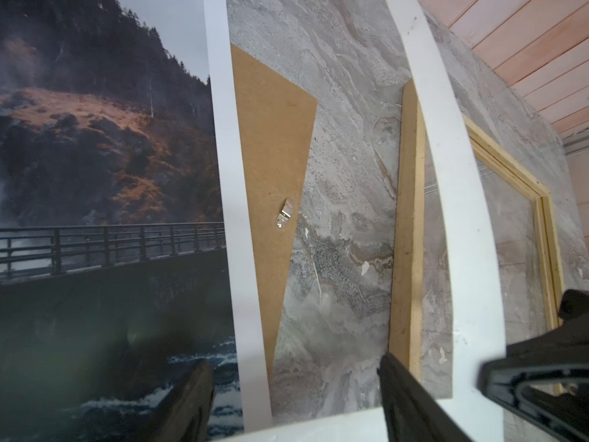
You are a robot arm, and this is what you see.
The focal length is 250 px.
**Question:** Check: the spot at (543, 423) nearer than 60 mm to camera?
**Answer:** no

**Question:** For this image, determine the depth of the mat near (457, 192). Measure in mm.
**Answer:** about 132 mm

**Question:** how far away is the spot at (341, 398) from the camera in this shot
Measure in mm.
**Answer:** about 174 mm

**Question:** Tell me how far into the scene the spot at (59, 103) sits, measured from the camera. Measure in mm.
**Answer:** about 130 mm

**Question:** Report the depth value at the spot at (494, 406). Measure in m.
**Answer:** about 0.123 m

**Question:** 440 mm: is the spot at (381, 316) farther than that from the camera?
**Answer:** no

